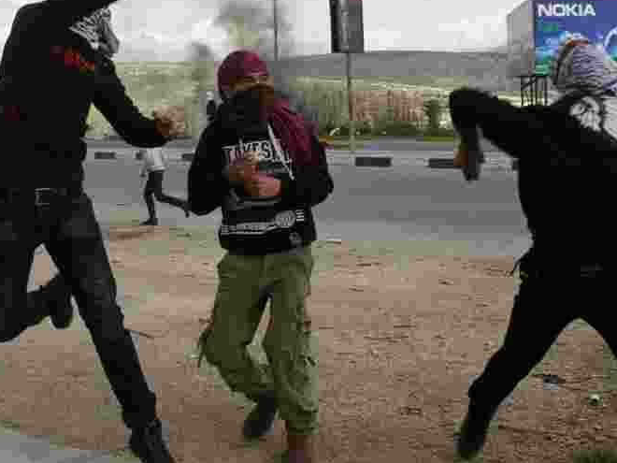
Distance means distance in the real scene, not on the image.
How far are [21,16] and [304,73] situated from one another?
70.7m

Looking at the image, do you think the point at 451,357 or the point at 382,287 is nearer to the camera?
the point at 451,357

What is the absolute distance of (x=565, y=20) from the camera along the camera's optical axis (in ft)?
107

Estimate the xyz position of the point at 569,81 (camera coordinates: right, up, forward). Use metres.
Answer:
(0.80, 0.46, 3.23)

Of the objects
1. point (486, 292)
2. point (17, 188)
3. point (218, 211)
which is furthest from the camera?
point (218, 211)

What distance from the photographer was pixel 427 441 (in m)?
4.05

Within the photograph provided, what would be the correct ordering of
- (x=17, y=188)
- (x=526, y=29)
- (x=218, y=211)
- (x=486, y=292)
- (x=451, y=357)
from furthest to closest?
(x=526, y=29)
(x=218, y=211)
(x=486, y=292)
(x=451, y=357)
(x=17, y=188)

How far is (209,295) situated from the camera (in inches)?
289

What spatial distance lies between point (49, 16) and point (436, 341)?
2966 millimetres

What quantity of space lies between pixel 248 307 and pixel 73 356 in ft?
6.26

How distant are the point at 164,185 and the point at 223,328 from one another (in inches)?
575

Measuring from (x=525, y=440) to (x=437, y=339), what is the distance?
166 centimetres

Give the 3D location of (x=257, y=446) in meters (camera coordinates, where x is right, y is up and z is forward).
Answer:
(-0.19, -0.81, 4.02)

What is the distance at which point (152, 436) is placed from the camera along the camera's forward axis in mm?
3523

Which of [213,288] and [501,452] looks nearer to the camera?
[501,452]

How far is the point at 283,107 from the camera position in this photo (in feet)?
12.3

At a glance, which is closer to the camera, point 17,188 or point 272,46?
point 17,188

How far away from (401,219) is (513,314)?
898 centimetres

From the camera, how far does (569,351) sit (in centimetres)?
528

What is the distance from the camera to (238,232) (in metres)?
3.72

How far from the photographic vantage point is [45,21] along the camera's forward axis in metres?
3.37

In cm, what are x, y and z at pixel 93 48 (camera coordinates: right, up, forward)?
(-70, 60, 354)

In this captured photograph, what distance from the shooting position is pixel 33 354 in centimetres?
541
